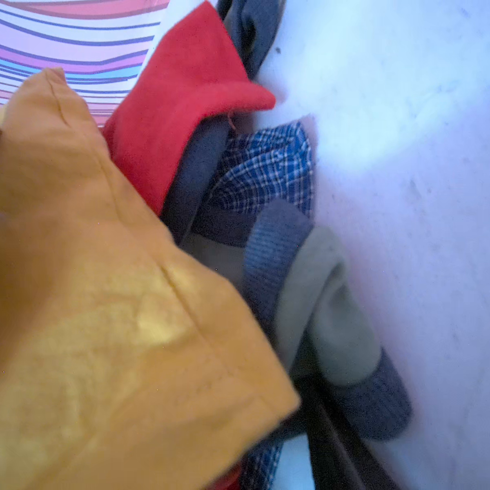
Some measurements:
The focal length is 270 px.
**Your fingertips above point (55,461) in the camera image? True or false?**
true

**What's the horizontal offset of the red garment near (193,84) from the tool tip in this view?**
0.7 inches to the left

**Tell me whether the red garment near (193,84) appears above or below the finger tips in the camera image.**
above

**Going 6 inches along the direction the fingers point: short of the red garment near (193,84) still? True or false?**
false

